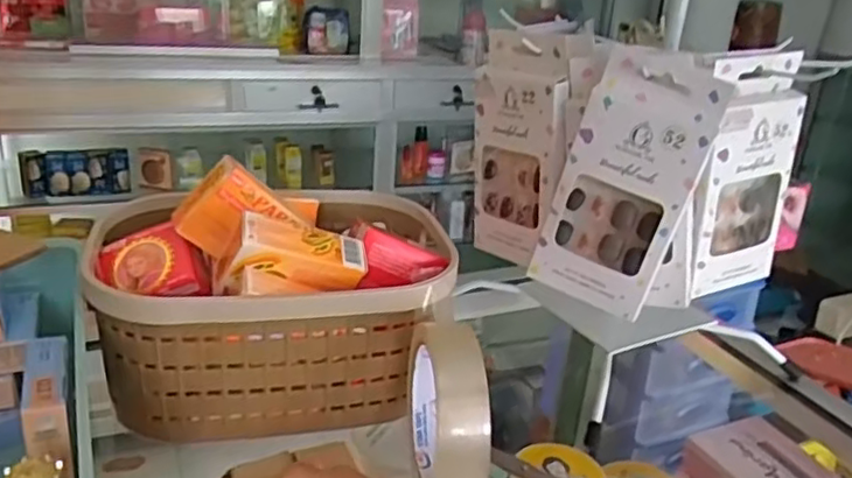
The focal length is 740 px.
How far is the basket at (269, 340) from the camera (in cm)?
47.6
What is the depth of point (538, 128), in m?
0.444
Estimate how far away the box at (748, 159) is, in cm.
43.0
